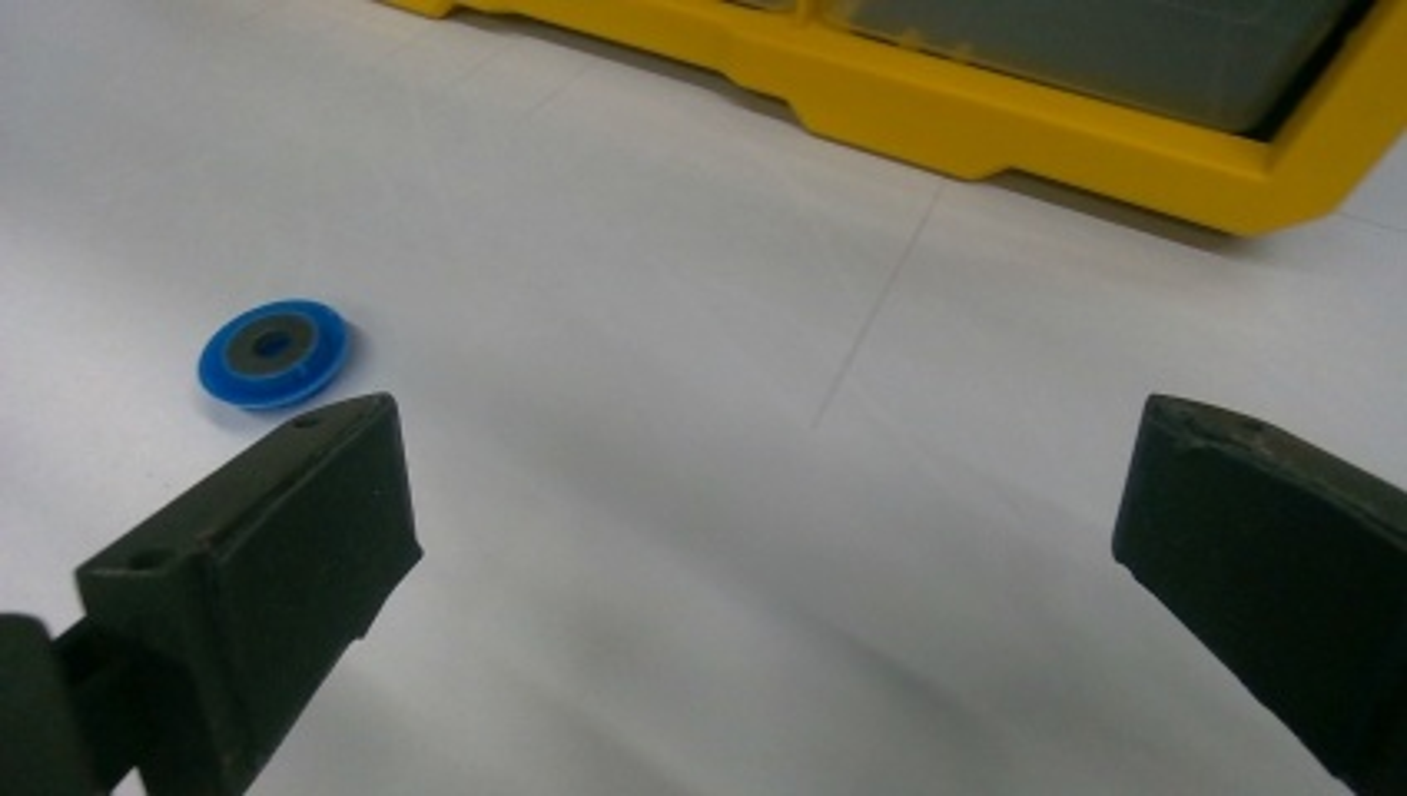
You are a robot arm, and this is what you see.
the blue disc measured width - 2.9cm
